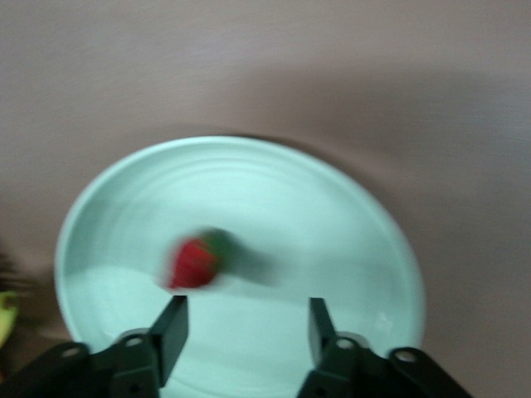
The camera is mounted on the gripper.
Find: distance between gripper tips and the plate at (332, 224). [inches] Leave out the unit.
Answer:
2.7
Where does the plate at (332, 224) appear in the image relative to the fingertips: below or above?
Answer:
above
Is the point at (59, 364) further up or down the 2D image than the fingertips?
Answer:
down
